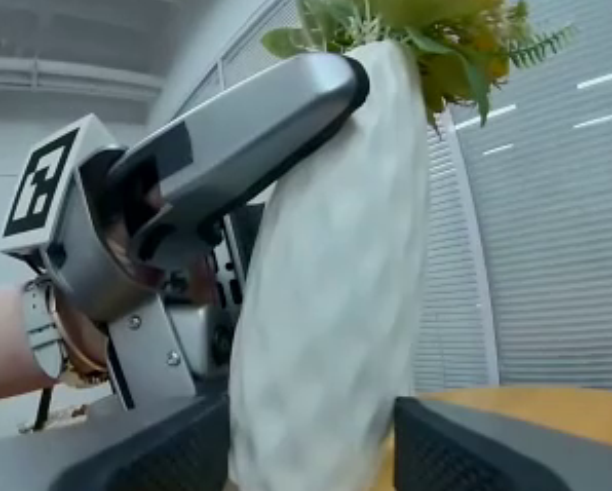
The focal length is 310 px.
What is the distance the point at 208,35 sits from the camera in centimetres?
166.0

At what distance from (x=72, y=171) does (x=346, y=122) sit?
0.125 meters

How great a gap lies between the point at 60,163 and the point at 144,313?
0.086m

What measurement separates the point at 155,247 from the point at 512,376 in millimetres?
969

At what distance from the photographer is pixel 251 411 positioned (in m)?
0.095

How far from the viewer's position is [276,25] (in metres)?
1.283

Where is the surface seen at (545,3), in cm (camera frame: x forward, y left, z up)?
(55.6, -62.2, 63.9)

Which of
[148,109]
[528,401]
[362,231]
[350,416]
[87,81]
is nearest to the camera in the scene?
[350,416]

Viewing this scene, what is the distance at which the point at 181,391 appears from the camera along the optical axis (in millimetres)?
120

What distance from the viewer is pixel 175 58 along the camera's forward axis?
199.5cm

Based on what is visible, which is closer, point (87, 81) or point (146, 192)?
point (146, 192)

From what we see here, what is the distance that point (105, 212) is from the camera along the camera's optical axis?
0.128 meters

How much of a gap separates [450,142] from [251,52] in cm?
115.2

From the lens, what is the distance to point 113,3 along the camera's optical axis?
1842mm

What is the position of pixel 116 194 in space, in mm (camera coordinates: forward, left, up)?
(128, 86, 23)

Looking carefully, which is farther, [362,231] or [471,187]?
[471,187]

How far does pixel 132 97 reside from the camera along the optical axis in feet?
7.136

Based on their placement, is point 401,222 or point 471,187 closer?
point 401,222

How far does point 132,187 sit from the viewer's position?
0.127 meters

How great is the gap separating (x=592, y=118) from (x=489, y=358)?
0.692 meters

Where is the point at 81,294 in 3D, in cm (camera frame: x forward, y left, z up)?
(11.7, 9.7, -2.1)

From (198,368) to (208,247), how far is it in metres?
0.056

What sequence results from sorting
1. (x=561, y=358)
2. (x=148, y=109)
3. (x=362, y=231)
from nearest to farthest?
(x=362, y=231) → (x=561, y=358) → (x=148, y=109)
